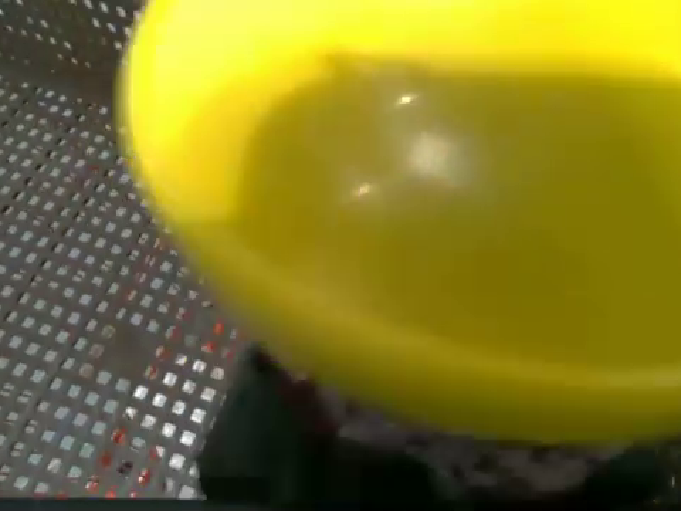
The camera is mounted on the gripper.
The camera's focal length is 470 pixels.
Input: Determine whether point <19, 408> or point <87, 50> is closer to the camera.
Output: point <19, 408>
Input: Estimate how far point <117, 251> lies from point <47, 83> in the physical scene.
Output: 13.5 cm
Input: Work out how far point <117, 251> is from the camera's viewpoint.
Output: 27.8 cm
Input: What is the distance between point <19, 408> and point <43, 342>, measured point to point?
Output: 3.5 cm
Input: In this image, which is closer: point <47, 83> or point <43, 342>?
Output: point <43, 342>
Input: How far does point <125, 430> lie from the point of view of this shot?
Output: 24.8 cm
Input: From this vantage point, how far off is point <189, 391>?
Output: 25.2 cm
